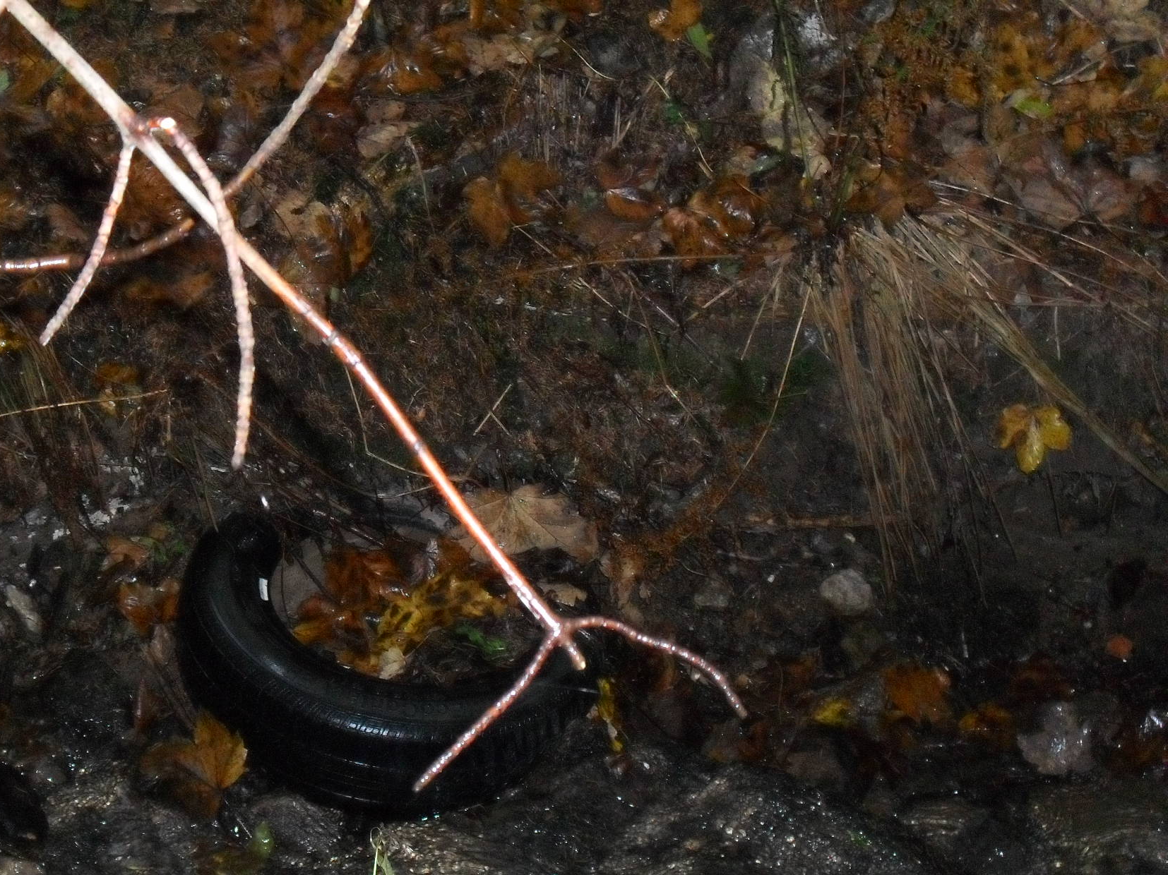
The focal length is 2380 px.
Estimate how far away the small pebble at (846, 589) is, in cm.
346.0
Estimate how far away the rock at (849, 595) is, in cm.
346.0
